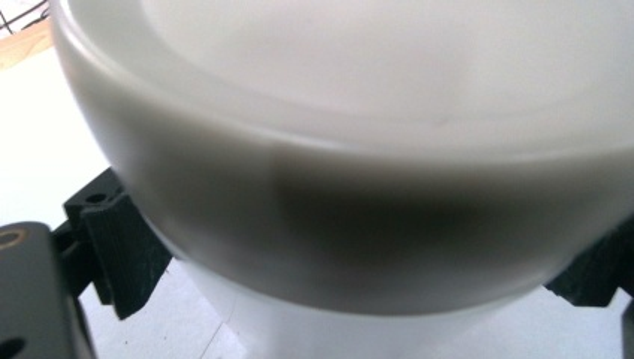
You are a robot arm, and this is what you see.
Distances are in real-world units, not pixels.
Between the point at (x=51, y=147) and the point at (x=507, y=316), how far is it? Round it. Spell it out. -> Thirteen inches.
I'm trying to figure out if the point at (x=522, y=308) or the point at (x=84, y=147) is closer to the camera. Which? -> The point at (x=522, y=308).
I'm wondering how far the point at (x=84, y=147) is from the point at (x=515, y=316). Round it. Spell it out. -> Twelve inches.
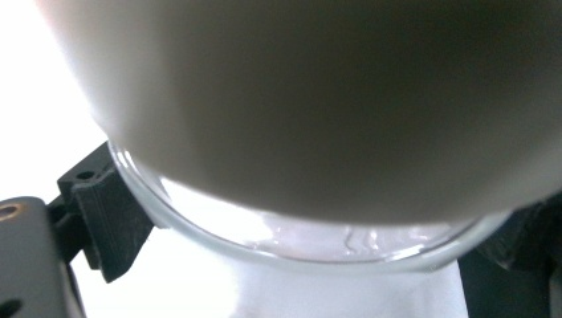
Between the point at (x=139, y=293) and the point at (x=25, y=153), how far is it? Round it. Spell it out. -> Five inches.
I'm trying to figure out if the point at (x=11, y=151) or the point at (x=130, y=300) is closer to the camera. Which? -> The point at (x=130, y=300).
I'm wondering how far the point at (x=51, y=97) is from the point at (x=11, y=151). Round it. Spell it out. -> Two inches.
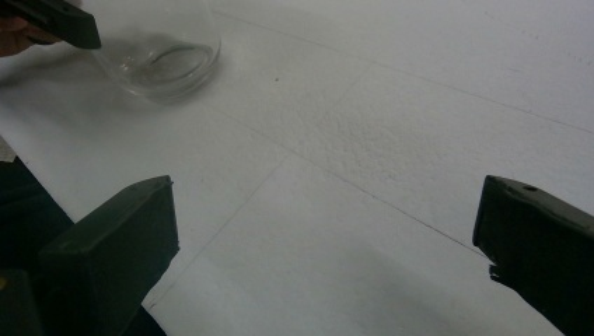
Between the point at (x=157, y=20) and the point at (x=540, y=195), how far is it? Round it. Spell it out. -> Thirteen inches.
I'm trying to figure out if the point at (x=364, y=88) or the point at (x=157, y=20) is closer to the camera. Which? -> The point at (x=364, y=88).
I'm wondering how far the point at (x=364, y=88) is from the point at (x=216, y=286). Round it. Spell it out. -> Six inches.
